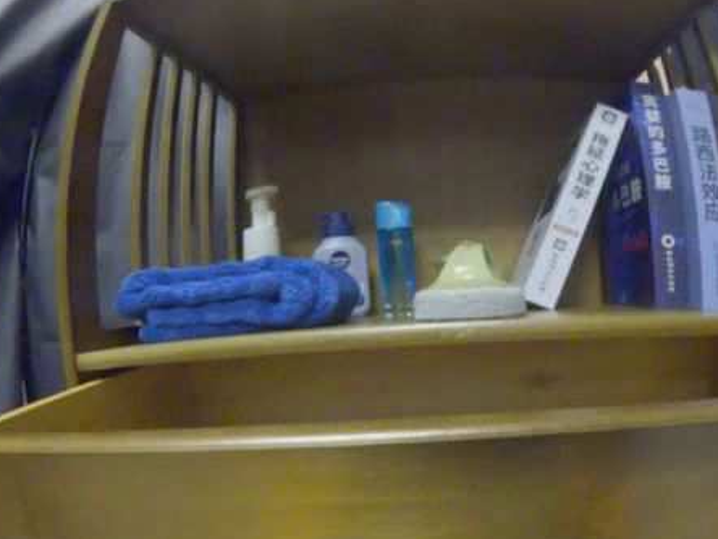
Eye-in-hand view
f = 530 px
The depth at the sponge seen at x=469, y=284 is 33.9 centimeters.
The depth gap between the drawer seen at x=442, y=523 and the farther pixel x=492, y=374 is 27.7 centimeters.
Straight-line distance, the drawer seen at x=442, y=523 to pixel x=678, y=275: 42.1 centimeters.
Seen from the camera, of pixel x=364, y=106 and pixel x=678, y=275 the further one is pixel x=364, y=106.
The distance from the camera to the folded blue towel seen at x=235, y=297 is 38.6 centimeters.
